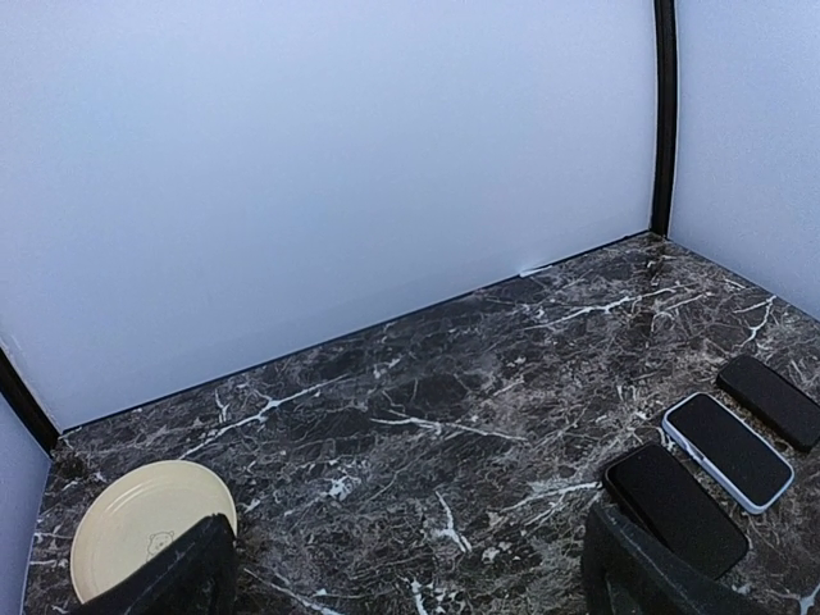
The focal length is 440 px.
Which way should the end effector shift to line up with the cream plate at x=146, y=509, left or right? Left.
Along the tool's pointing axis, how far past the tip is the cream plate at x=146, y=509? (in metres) 0.201 m.
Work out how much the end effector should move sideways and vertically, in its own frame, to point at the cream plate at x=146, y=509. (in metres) 0.276 m to the left, 0.266 m down.
